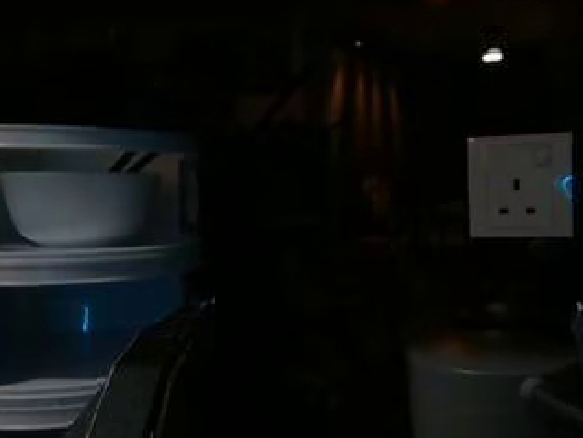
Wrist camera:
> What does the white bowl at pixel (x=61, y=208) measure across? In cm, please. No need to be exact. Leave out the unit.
6
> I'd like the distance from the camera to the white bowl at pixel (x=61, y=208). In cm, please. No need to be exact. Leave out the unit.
55
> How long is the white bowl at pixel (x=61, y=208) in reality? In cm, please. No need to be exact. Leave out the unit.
10
